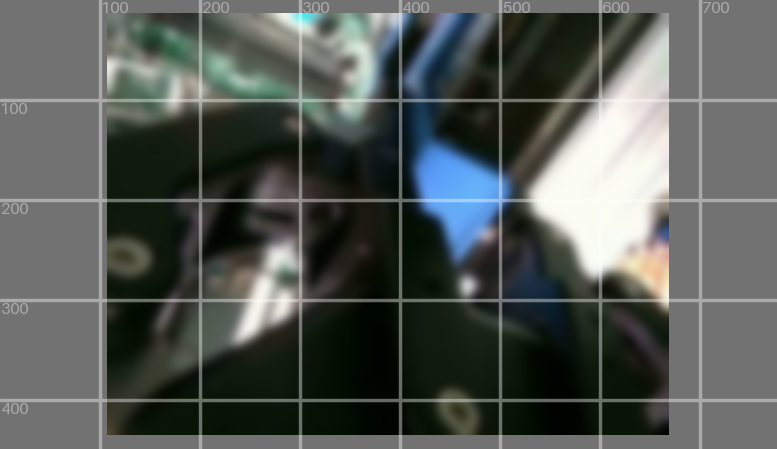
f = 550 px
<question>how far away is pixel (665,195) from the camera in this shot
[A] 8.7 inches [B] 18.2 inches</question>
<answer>B</answer>
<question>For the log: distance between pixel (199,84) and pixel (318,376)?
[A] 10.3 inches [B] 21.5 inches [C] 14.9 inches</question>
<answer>C</answer>
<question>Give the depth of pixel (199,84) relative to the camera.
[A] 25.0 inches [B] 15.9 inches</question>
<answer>B</answer>
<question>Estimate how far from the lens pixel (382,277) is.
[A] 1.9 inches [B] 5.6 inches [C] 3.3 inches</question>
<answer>C</answer>
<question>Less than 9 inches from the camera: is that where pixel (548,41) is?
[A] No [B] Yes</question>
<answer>B</answer>
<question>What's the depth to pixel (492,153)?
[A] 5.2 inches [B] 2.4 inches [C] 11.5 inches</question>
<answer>A</answer>
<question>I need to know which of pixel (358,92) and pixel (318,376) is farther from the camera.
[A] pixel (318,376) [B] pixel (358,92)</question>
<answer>B</answer>
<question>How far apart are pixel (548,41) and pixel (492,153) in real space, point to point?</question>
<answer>1.2 inches</answer>
